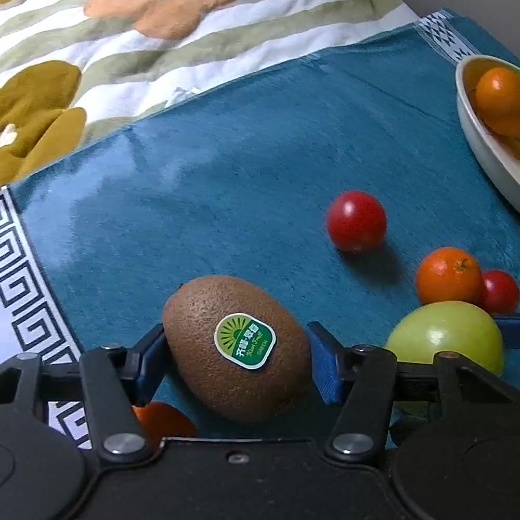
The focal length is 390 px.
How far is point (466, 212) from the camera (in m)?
0.222
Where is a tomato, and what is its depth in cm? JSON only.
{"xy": [356, 220], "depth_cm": 18.2}
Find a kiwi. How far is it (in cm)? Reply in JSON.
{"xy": [241, 351], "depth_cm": 12.8}
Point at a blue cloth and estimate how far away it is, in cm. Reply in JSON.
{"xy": [226, 182], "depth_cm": 21.1}
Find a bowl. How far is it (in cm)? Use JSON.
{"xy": [515, 178], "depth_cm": 19.9}
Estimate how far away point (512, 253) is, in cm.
20.9
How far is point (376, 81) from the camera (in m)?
0.273
